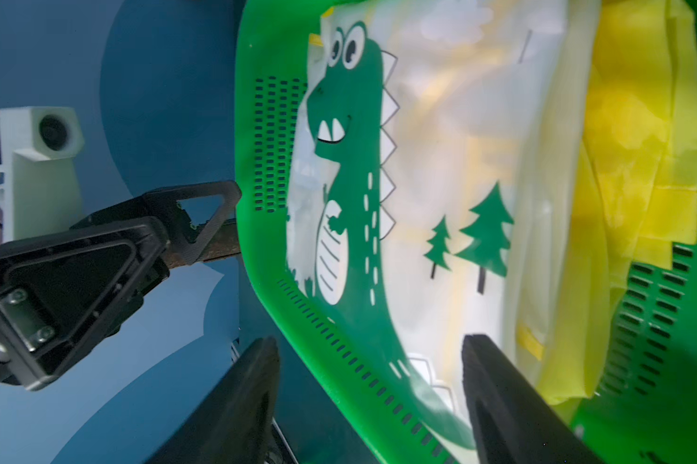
Prompt: Which lies nearer to the arm's fingertips, the raincoat at pixel <447, 156> or the yellow sheet at pixel <633, 118>? Use a full sentence.
Response: Relative to the fingertips, the closer of the raincoat at pixel <447, 156> and the yellow sheet at pixel <633, 118> is the raincoat.

